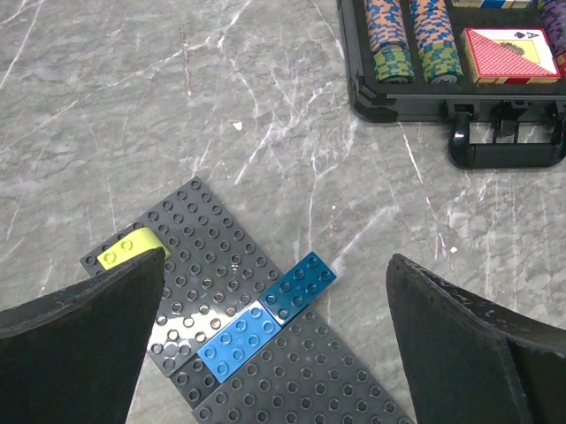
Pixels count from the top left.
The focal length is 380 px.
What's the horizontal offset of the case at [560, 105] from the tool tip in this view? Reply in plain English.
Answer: I need to move sideways to line up with the case at [560, 105], and the move is 28.8 centimeters right.
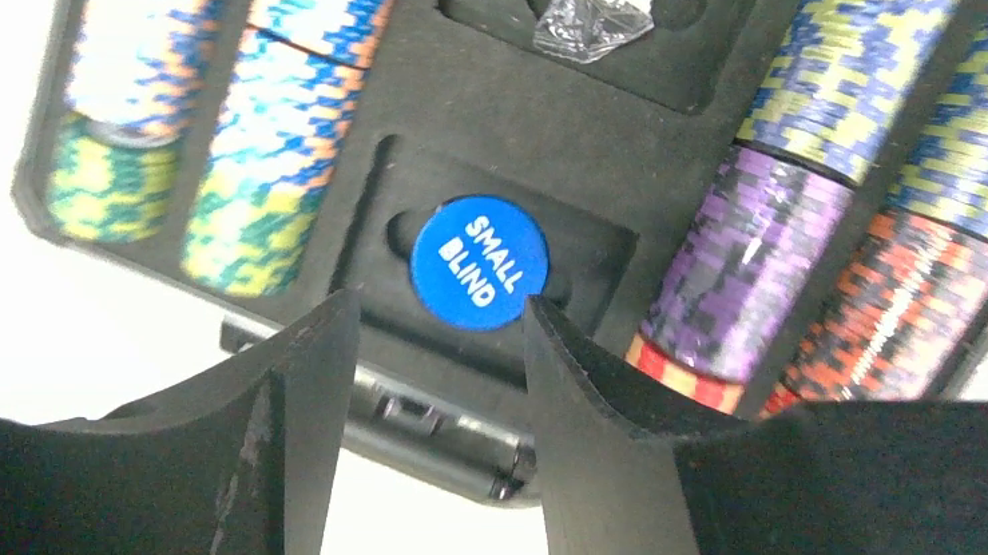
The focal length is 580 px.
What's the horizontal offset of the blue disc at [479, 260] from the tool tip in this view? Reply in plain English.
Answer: I need to move sideways to line up with the blue disc at [479, 260], and the move is 1.3 centimeters right.
